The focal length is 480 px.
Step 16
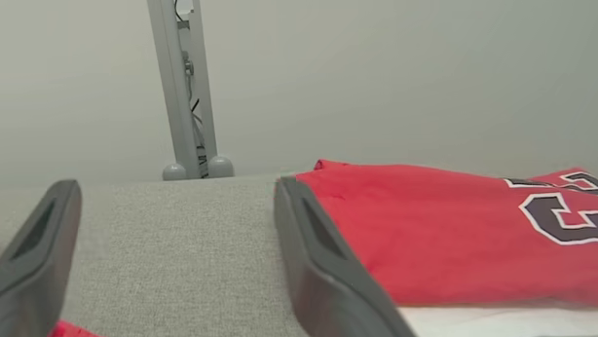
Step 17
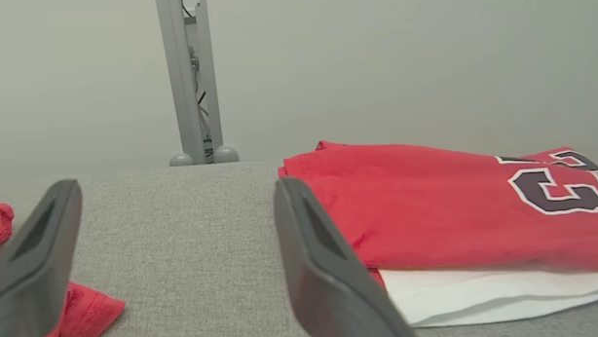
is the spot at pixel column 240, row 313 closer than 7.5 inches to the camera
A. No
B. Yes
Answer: A
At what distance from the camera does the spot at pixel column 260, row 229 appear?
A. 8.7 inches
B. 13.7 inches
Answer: B
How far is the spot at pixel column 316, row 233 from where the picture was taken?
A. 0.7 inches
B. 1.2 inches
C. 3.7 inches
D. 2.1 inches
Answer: C
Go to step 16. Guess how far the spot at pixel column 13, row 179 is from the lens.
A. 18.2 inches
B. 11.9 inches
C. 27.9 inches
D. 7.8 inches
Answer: C
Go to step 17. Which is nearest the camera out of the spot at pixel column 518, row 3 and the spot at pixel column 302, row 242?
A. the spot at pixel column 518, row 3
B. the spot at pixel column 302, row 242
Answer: B
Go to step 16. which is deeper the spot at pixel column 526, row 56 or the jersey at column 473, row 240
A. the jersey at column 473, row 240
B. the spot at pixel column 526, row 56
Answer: B
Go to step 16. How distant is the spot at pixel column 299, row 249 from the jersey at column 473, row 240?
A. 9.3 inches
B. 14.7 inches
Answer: A
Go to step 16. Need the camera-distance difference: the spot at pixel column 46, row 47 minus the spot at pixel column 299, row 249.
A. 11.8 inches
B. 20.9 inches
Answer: B
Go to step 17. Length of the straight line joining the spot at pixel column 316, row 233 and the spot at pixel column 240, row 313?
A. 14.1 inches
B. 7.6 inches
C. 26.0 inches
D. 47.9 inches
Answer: B
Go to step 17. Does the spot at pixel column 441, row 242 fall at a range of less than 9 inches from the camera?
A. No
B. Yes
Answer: A
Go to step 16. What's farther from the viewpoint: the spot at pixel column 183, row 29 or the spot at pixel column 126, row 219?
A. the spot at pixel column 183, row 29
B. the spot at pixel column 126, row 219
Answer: A
